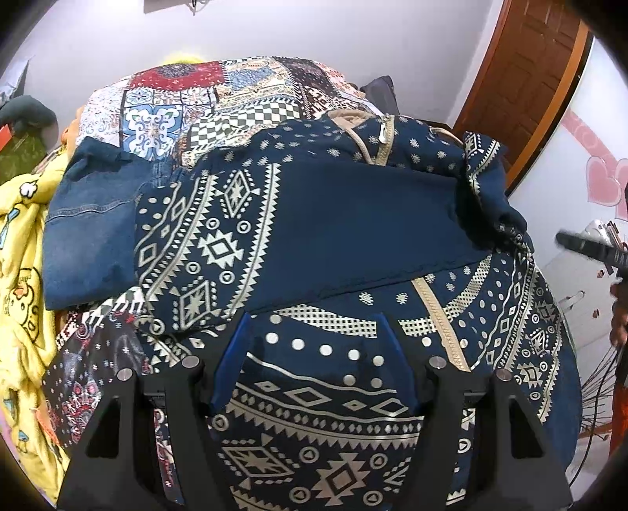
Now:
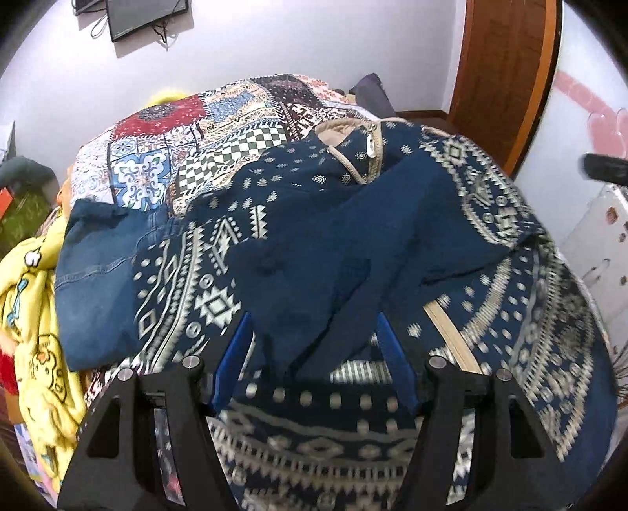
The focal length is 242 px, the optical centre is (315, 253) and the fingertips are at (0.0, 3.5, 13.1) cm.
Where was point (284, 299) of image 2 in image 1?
[291, 250]
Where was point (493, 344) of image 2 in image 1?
[471, 325]
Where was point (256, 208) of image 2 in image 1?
[272, 165]
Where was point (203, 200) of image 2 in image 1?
[219, 152]
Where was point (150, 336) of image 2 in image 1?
[149, 267]
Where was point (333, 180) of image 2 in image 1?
[345, 155]
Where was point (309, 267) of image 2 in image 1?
[315, 224]
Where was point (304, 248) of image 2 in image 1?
[312, 207]
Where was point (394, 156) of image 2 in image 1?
[402, 146]
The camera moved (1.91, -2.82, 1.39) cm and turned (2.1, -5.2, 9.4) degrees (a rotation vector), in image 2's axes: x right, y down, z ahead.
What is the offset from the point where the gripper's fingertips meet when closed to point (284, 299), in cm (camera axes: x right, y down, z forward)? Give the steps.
Same point in image 1: (291, 250)
Lens distortion: small
With the camera's turn undone = (291, 250) rotated by (-2.1, 5.2, -9.4) degrees = (313, 261)
Disparity in y = 261 - 299 = -38 px
Pixels from centre = 261 - 253 = 8 px
Depth = (focal length × move down - pixels from centre × move ahead) / disparity = (242 × (-2.82) - 8 × 1.39) / (-38) = (-682.44 - 11.12) / (-38) = -693.56 / (-38) = 18.3 cm
Right of the camera = (x - centre x) × depth / focal length = (284 - 315) × 18.3 / 242 = -2.3 cm
Down from the camera = (y - centre y) × depth / focal length = (299 - 253) × 18.3 / 242 = 3.5 cm
From the fingertips = (right, down, depth) - fingertips = (-2.3, 3.5, 18.3) - (0.0, 3.5, 13.1) = (-2.3, 0.0, 5.2) cm
Between the fingers? no
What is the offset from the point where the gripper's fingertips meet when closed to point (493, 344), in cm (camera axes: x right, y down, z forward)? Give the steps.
Same point in image 1: (471, 325)
Lens distortion: too large to triangulate
Depth by eye ≈ 14.5 cm
Right of the camera ≈ 14.4 cm
Down from the camera ≈ 7.3 cm
From the fingertips = (right, down, depth) - fingertips = (14.4, 7.3, 14.5) - (0.0, 3.5, 13.1) = (14.4, 3.8, 1.4) cm
Between the fingers? no
